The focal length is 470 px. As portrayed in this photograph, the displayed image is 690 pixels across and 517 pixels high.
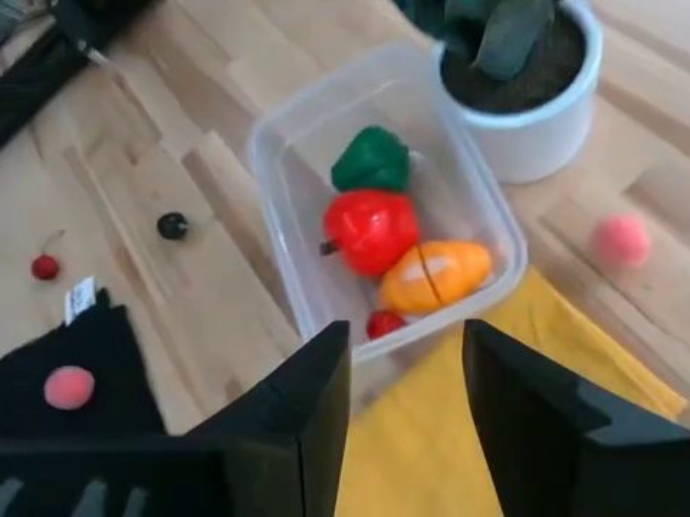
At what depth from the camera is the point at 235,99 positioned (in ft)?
1.440

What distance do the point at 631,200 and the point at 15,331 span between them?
0.537 meters

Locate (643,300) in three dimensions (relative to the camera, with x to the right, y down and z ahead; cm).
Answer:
(17.4, 2.5, 26.1)

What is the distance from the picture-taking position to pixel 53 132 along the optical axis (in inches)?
21.02

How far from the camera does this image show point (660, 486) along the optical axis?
0.043m

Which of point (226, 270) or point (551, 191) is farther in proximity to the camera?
point (226, 270)

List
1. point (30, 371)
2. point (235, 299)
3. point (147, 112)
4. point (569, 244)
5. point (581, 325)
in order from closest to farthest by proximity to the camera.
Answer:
1. point (581, 325)
2. point (569, 244)
3. point (235, 299)
4. point (30, 371)
5. point (147, 112)

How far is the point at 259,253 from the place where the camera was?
0.377 metres

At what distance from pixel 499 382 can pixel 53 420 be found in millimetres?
419

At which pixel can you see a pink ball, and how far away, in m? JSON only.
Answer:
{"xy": [621, 239], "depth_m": 0.256}

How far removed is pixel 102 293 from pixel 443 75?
13.54 inches

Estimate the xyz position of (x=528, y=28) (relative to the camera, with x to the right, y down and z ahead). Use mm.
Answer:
(83, -105, 206)

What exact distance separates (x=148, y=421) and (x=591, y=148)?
0.376 metres

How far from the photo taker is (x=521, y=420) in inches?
2.86

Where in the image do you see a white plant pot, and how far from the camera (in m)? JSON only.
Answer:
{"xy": [531, 86], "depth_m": 0.252}

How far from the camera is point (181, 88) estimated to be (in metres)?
0.473

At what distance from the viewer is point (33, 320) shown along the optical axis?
45.5cm

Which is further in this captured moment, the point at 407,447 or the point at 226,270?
the point at 226,270

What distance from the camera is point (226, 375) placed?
0.357 metres
